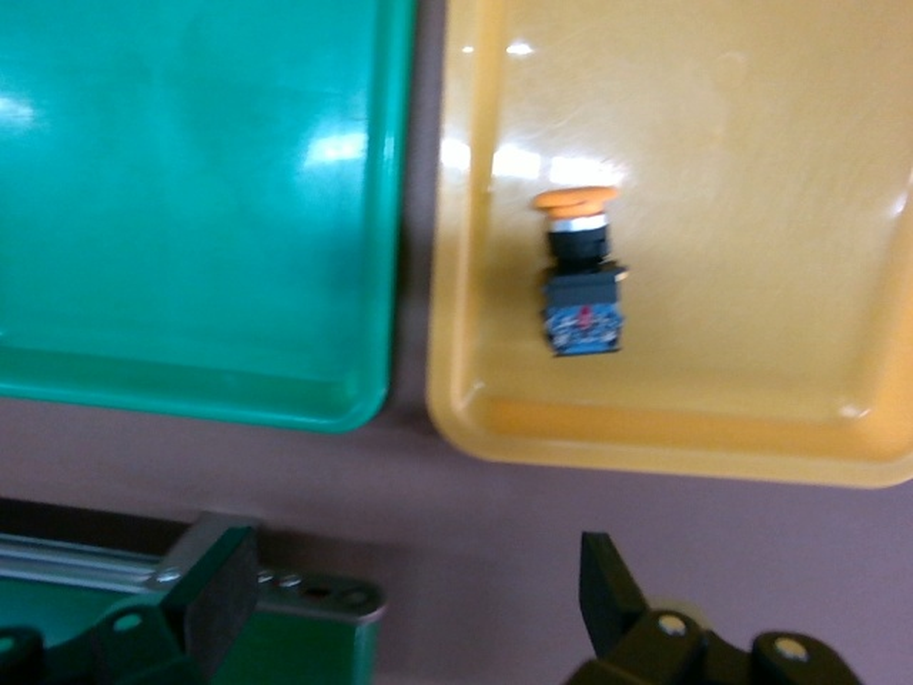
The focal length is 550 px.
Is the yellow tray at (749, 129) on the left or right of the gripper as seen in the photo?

The answer is right.

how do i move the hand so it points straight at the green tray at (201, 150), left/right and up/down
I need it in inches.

Jog 4.7 inches left and 5.7 inches up.

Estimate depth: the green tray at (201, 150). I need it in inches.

That's 10.9 inches.

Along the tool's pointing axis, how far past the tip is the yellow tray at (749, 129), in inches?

The yellow tray at (749, 129): 4.6 inches.

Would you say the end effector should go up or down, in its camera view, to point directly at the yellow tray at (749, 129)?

Up from the camera's view.

